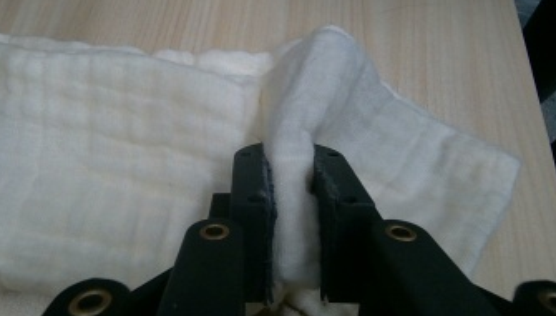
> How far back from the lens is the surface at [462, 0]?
16.8 cm
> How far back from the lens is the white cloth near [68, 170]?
8.9 cm
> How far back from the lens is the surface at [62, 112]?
9.4 cm
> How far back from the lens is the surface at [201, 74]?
10.8 cm
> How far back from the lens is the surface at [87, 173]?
9.0 cm
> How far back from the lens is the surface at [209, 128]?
10.0 cm
